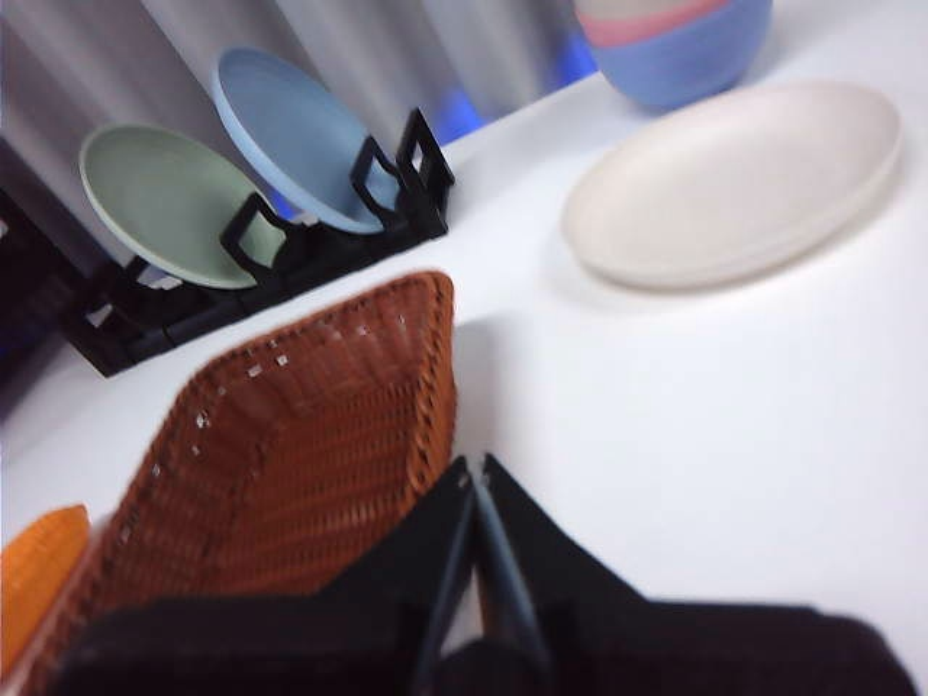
**Along the gripper's forward direction, how far do the fingertips have left to the basket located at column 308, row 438?**
278 mm.

**Along the gripper's forward direction, how far do the fingertips have left to the ridged orange corn?**
202 mm.

**Move the jaws to point at the ridged orange corn: how far each way?**
Left 253 mm; down 180 mm.

**How big is the sideways gap from the hand to the basket, and which way?**
Left 111 mm.

